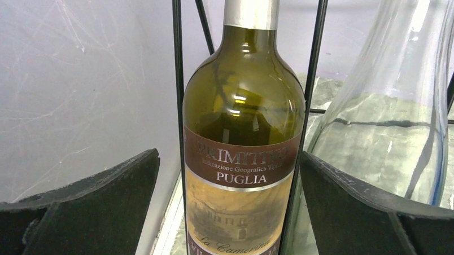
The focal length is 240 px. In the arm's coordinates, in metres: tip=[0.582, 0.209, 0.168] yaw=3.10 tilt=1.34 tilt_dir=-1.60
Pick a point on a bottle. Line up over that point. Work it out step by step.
Bottle: at (243, 101)
Spot straight below the gripper: (228, 156)
Error right in the image ≈ 0.010 m
Error up in the image ≈ 0.013 m
Image right, in the arm's axes = (cos(yaw), sin(yaw)) = (cos(3.10), sin(3.10)) = (-0.999, 0.042)
Image up, in the arm's axes = (-sin(yaw), cos(yaw)) = (-0.042, -0.999)
Move = error right × image right + error up × image up = 0.010 × (-0.999, 0.042) + 0.013 × (-0.042, -0.999) = (-0.011, -0.013) m
Target = tip + move = (0.582, 0.209) + (-0.011, -0.013) = (0.571, 0.196) m
Distance to move = √((-0.011)² + (-0.013)²) = 0.017 m
Lined up already (within 0.02 m)? 0.017 < 0.02, so yes
